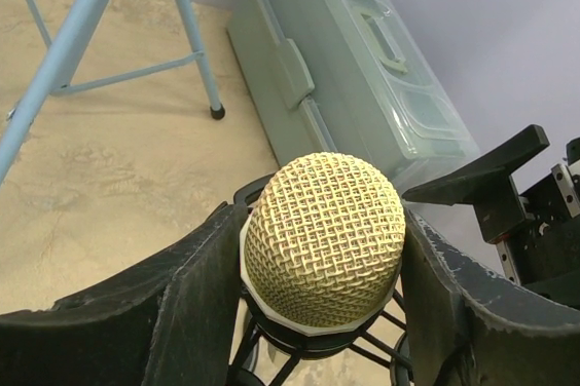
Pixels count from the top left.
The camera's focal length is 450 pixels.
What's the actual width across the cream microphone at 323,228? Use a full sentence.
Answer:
The cream microphone at 323,228 has a width of 4.3 centimetres.
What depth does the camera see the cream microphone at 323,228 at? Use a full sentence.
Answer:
The distance between the lens and the cream microphone at 323,228 is 11.3 centimetres.
